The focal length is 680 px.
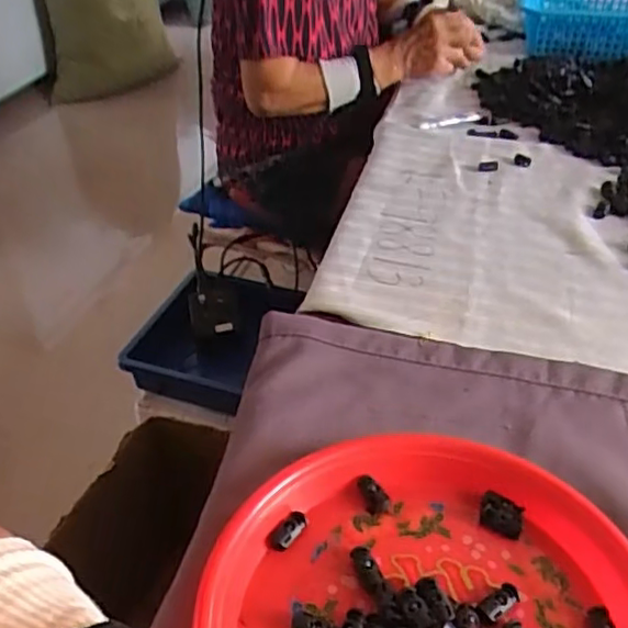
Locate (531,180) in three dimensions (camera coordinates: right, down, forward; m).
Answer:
(0.261, -0.159, 0.823)

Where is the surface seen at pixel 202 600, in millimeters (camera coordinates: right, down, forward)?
(-66, 169, 391)

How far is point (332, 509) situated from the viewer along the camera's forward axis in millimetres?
445

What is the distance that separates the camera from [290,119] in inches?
41.47

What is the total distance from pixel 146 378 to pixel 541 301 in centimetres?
56.1

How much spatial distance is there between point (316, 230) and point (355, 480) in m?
0.735

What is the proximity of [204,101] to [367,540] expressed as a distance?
99.2cm

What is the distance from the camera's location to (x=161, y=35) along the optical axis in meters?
2.272

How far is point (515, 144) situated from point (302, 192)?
0.358 metres

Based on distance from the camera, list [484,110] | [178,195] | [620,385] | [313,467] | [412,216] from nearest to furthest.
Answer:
[313,467]
[620,385]
[412,216]
[484,110]
[178,195]

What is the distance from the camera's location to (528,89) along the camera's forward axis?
1.019 m

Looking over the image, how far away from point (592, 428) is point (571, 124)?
1.891ft

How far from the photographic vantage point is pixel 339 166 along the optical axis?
109.6 cm

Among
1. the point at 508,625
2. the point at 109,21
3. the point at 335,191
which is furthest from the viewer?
the point at 109,21

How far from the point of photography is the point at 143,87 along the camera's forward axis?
7.588 feet

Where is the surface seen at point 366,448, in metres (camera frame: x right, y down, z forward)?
(0.036, 0.092, 0.460)

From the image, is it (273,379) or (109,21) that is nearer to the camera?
(273,379)

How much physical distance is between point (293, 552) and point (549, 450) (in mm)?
205

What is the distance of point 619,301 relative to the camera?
0.636 m

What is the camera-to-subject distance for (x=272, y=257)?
1.162 meters

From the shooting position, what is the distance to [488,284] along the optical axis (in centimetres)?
65.3

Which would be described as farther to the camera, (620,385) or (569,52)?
(569,52)

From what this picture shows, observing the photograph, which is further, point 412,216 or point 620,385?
point 412,216
